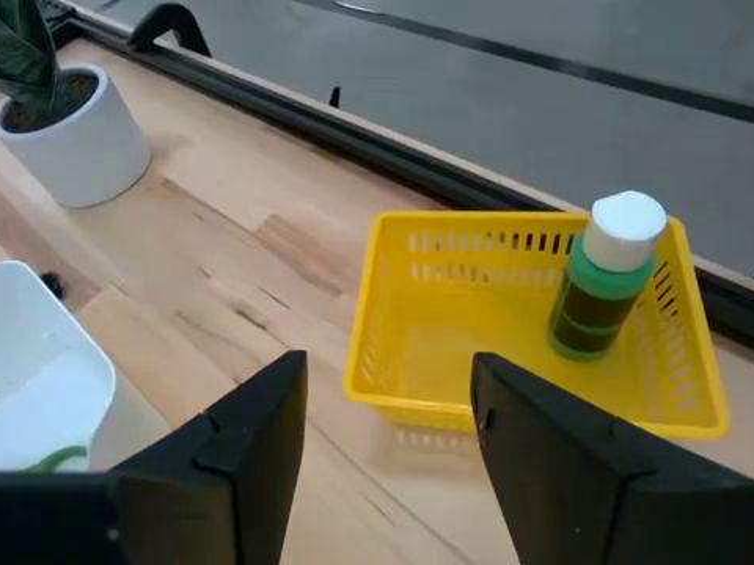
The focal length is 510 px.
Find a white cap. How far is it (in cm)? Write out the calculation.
Position in the image: (627, 225)
Edge pixels: (603, 267), (640, 194)
Span in the image = √((640 − 603)² + (267 − 194)²) = 82 px
Actual span ≈ 3.2 cm
Depth = focal length × actual span / span in the image = 510 × 3.2 / 82 = 19.9 cm
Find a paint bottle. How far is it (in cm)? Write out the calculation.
Position in the image: (610, 269)
Edge pixels: (570, 258), (639, 292)
Span in the image = √((639 − 570)² + (292 − 258)²) = 77 px
Actual span ≈ 3.1 cm
Depth = focal length × actual span / span in the image = 510 × 3.1 / 77 = 20.5 cm
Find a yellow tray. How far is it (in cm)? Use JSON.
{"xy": [462, 267], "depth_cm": 29.9}
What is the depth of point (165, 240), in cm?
38.7
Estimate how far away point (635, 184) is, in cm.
140.3
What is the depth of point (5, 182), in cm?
47.0
